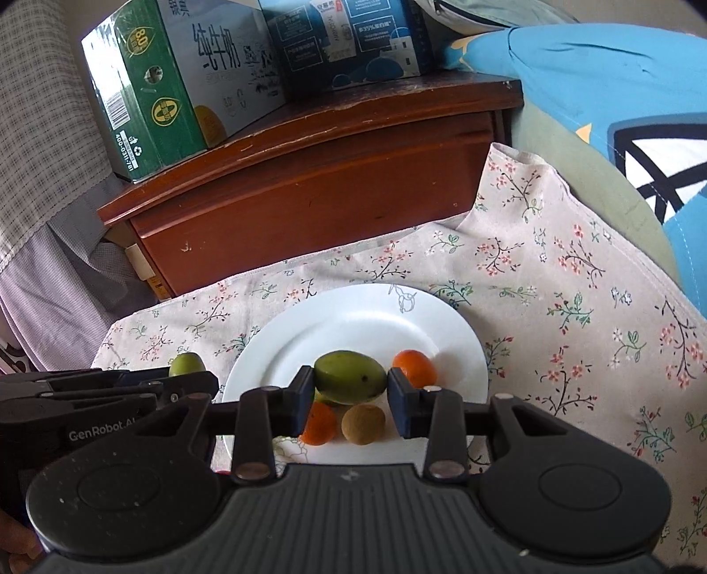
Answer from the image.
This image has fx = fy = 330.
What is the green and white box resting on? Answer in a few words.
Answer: On the wooden cabinet
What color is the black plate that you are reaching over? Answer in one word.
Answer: White
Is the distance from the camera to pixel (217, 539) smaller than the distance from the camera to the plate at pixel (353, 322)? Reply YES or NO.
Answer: YES.
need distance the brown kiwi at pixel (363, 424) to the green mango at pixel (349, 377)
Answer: The 3D distance between the brown kiwi at pixel (363, 424) and the green mango at pixel (349, 377) comes to 2.9 inches.
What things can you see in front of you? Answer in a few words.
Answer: Plate, fruit, floral cloth, wooden cabinet, boxes
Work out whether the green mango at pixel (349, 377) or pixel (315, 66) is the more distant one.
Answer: Between the green mango at pixel (349, 377) and pixel (315, 66), the one lying at greater depth is pixel (315, 66).
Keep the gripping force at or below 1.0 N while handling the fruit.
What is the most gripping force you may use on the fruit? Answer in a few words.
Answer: 1.0 N
